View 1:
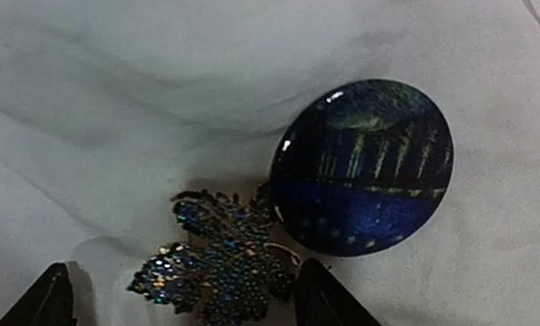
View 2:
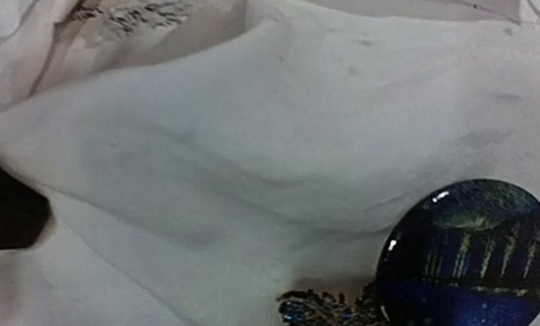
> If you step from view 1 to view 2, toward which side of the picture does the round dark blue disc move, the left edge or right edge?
Right edge.
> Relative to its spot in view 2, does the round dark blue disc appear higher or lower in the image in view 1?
Higher.
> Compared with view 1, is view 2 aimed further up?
Yes.
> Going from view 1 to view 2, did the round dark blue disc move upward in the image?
No.
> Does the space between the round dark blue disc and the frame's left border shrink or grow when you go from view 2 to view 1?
Shrink.
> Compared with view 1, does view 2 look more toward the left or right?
Left.
